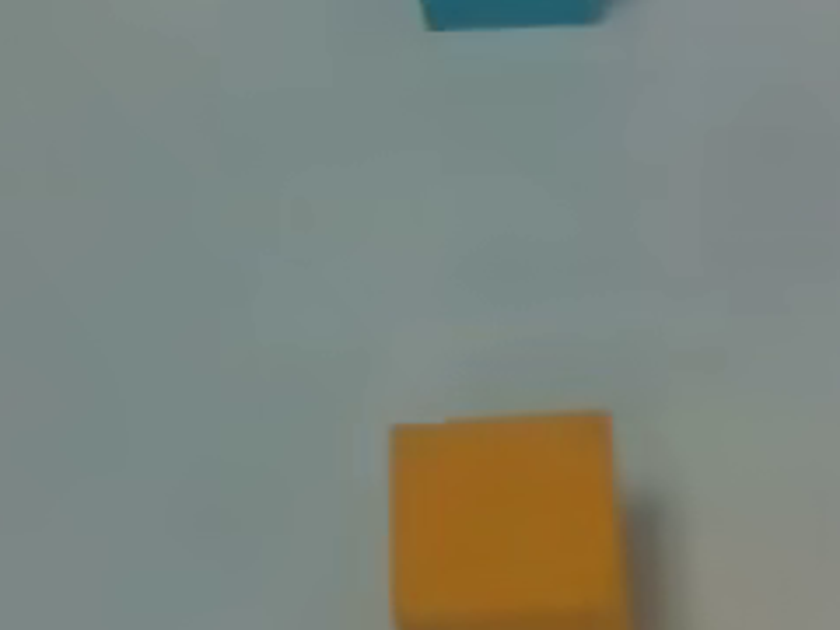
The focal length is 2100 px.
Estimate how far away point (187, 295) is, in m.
0.456
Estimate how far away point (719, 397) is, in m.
0.413
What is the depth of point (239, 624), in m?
0.404
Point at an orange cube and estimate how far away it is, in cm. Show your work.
Pixel: (512, 610)
Endpoints: (394, 575), (625, 558)
Span in the image = √((625 − 394)² + (575 − 558)²) = 232 px
Physical span ≈ 3.9 cm
Distance from the camera = focal length × physical span ÷ span in the image = 2100 × 3.9 ÷ 232 = 35.3 cm
